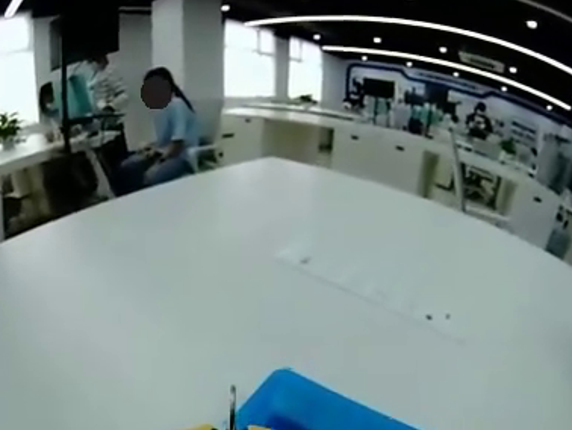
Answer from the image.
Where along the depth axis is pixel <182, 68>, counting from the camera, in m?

3.524 m

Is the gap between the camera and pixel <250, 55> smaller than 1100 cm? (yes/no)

yes

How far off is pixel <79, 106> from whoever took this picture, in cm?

135.3 cm

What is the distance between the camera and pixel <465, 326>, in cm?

36.9 cm

